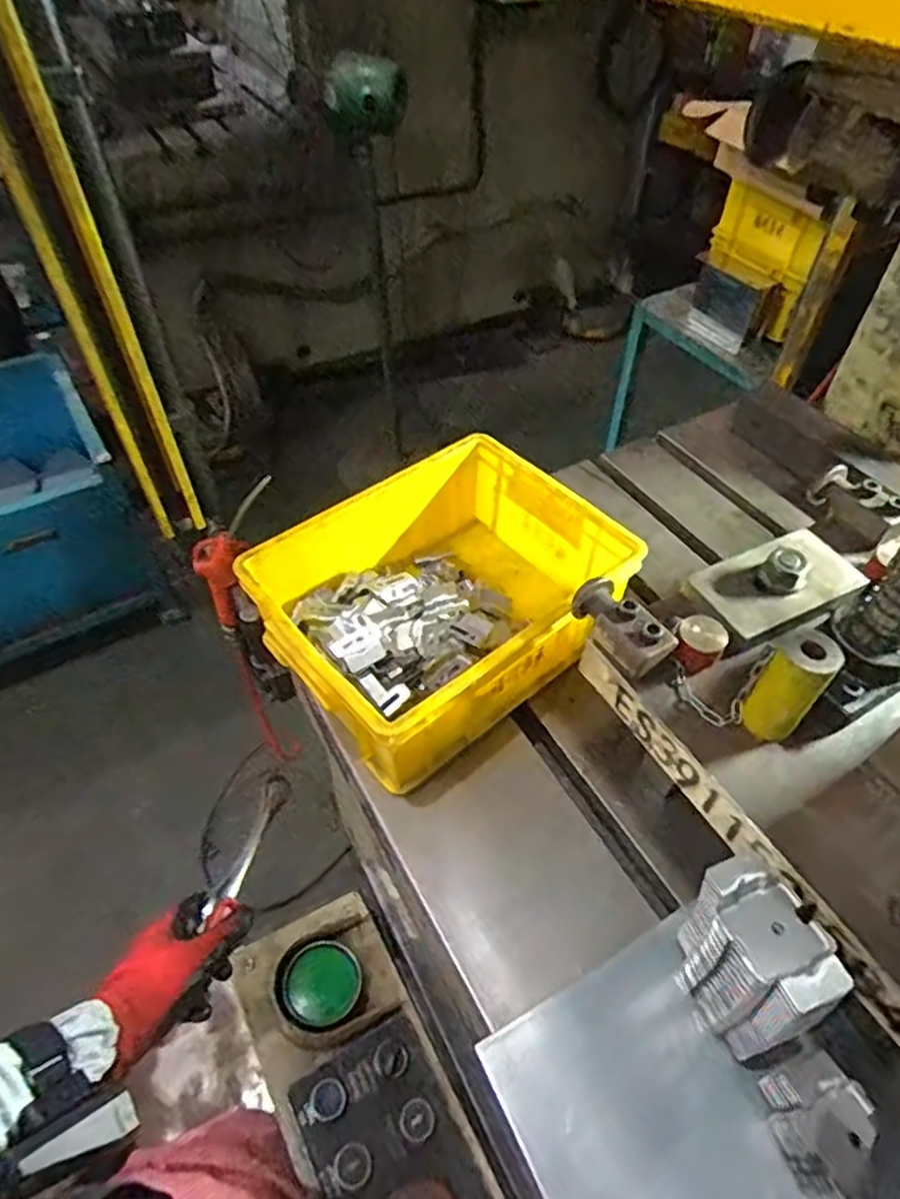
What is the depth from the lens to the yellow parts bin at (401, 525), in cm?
71.1
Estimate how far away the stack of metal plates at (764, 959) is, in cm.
47.2
